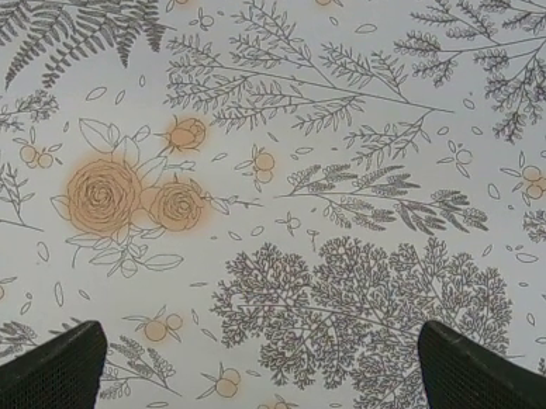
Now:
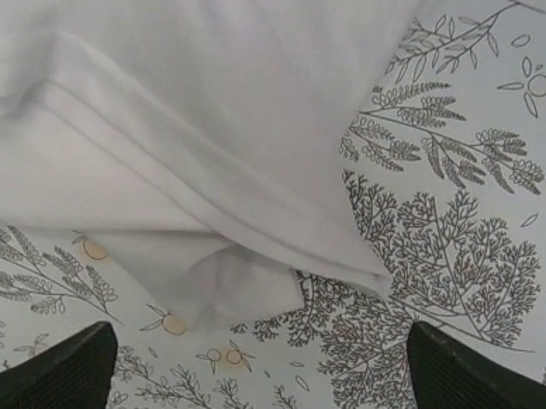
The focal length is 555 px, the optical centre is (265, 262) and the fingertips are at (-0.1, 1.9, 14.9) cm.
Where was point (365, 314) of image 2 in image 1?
[382, 348]
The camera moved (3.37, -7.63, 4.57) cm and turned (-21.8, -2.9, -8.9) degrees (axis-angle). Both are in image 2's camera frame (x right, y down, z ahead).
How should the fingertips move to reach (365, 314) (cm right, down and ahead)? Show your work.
In image 1: (382, 348)
Lens distortion: small
Without the rotation = (382, 348) rotated by (21.8, 2.9, 8.9) degrees = (415, 155)
Shift in y = 155 - 314 = -159 px
Pixels from centre = 155 - 262 = -107 px
Depth = (focal length * move down - pixels from centre * move ahead) / shift = (555 * (-7.63) - (-107) * 4.57) / (-159) = (-4234.65 - (-488.99)) / (-159) = -3745.66 / (-159) = 23.6 cm
Right of the camera = (x - centre x) * depth / focal length = (365 - 265) * 23.6 / 555 = 4.3 cm
Down from the camera = (y - centre y) * depth / focal length = (314 - 262) * 23.6 / 555 = 2.2 cm
Offset = (right, down, depth) - fingertips = (4.3, 2.2, 23.6) - (-0.1, 1.9, 14.9) = (4.4, 0.3, 8.7) cm
Between the fingers? no
